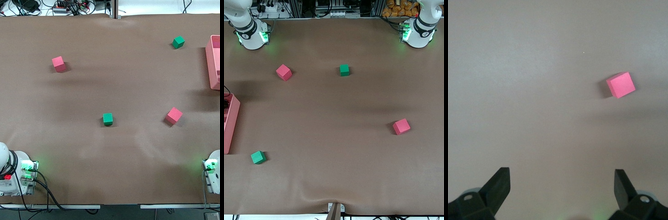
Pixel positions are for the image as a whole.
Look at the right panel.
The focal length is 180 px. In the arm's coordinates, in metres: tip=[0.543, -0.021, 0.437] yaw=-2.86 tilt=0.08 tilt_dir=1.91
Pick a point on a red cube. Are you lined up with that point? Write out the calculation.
Red cube: at (620, 85)
Going straight down, the gripper lands at: (569, 108)
Gap right in the picture ≈ 0.152 m
Gap up in the picture ≈ 0.074 m
Picture right, in the arm's axes = (cos(yaw), sin(yaw)) = (cos(-2.86), sin(-2.86)) = (-0.961, -0.278)
Picture up, in the arm's axes = (-sin(yaw), cos(yaw)) = (0.278, -0.961)
Move = gap right × picture right + gap up × picture up = 0.152 × (-0.961, -0.278) + 0.074 × (0.278, -0.961) = (-0.125, -0.113) m
Target = tip + move = (0.543, -0.021) + (-0.125, -0.113) = (0.418, -0.134) m
Distance to move = √((-0.125)² + (-0.113)²) = 0.169 m
Lined up (within 0.02 m)? 0.169 ≥ 0.02, so no
